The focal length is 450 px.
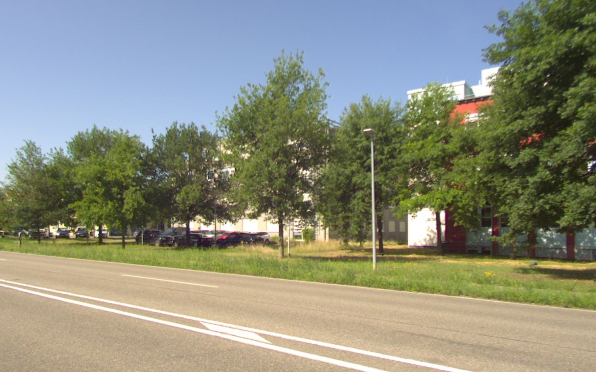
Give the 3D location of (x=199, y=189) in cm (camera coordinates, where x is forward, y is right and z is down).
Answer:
(3314, -745, 25)

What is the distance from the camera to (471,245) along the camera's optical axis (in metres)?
39.9

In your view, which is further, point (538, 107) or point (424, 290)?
point (538, 107)

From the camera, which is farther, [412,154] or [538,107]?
[412,154]

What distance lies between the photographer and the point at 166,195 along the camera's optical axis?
116ft

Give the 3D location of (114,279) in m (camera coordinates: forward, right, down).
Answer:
(12.01, -5.18, 2.55)

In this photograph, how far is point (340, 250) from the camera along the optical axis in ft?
140

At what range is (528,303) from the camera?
33.6 feet

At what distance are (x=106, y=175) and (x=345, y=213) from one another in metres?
18.6

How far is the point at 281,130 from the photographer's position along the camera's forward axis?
68.3 ft

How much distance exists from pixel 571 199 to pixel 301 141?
1169 cm

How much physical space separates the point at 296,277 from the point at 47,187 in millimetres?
36449

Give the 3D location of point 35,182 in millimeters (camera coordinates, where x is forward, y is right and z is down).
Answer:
(39685, -24800, -419)

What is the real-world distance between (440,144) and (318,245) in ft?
50.2

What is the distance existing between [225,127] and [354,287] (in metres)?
14.4

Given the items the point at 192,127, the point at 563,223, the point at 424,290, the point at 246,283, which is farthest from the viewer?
the point at 192,127

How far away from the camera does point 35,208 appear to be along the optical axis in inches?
1558

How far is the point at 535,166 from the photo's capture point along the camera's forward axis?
1739cm

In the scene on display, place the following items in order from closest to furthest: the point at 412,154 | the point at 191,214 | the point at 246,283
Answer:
1. the point at 246,283
2. the point at 412,154
3. the point at 191,214

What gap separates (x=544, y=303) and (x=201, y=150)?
101 ft

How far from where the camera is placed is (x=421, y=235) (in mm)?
47303

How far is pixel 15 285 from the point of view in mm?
9489

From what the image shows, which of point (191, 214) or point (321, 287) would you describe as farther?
point (191, 214)
